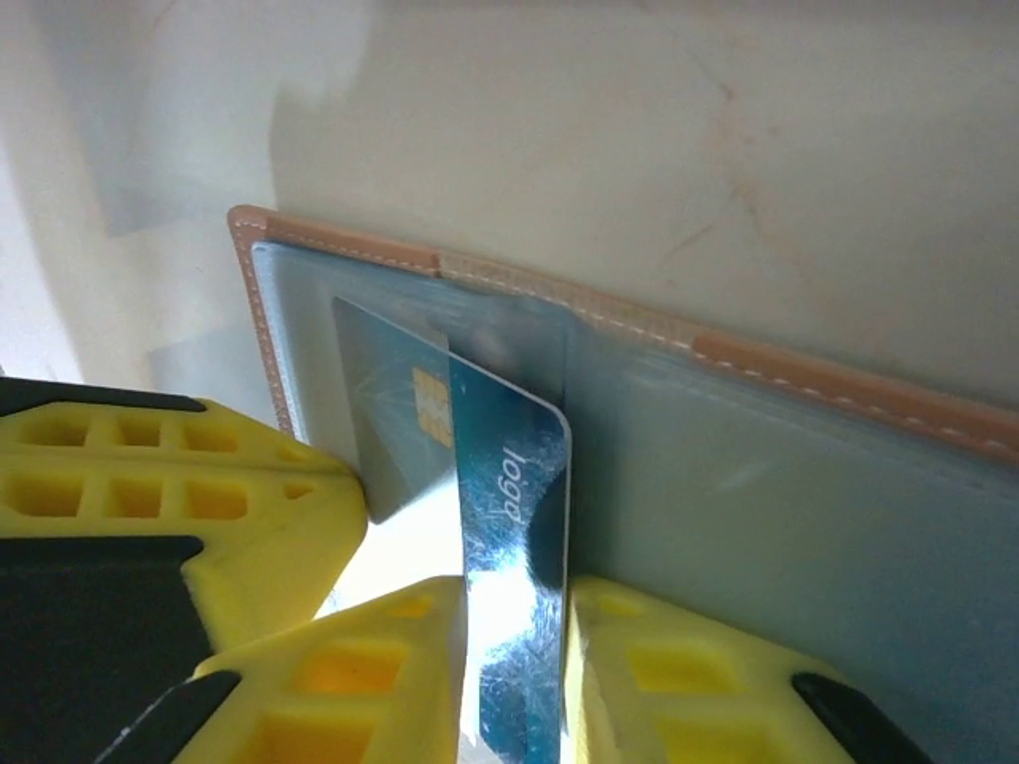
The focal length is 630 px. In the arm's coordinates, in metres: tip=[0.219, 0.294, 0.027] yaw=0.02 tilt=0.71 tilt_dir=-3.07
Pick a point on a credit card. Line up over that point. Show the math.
Credit card: at (510, 478)
Going straight down, the gripper lands at: (521, 600)
Error right in the picture: about -0.003 m
Error up in the picture: about 0.021 m
Picture right, in the arm's axes = (cos(yaw), sin(yaw)) = (cos(0.02), sin(0.02)) = (1.000, 0.020)
Picture up, in the arm's axes = (-sin(yaw), cos(yaw)) = (-0.020, 1.000)
Move = error right * picture right + error up * picture up = -0.003 * (1.000, 0.020) + 0.021 * (-0.020, 1.000) = (-0.003, 0.021) m
Target = tip + move = (0.219, 0.294) + (-0.003, 0.021) = (0.216, 0.315) m
Length of the move = sqrt((-0.003)^2 + 0.021^2) = 0.021 m
Lined up already (within 0.02 m)? 0.021 >= 0.02, so no
